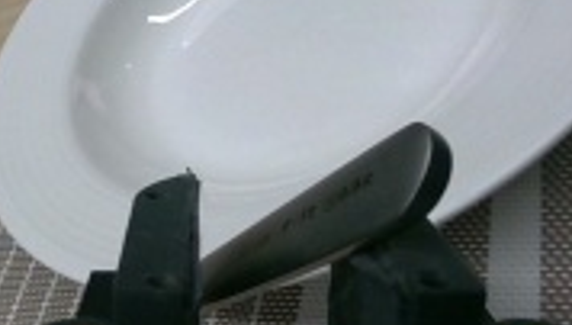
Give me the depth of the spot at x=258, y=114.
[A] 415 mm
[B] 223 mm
B

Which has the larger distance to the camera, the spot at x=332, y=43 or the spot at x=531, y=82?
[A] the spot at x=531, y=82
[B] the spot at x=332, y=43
B

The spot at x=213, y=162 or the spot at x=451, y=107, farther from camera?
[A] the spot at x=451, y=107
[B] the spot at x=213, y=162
B

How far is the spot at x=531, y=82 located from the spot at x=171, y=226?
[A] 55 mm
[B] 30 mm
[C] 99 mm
C

